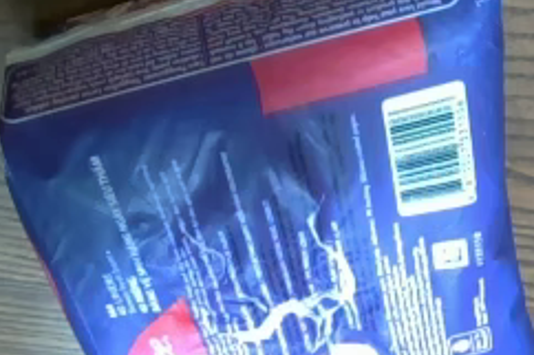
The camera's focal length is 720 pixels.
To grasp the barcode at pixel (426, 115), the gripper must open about 2 centimetres.
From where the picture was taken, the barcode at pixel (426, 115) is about 16 centimetres away.
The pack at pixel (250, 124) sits 16 centimetres from the camera.
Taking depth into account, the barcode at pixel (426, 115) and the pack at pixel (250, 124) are 4 centimetres apart.
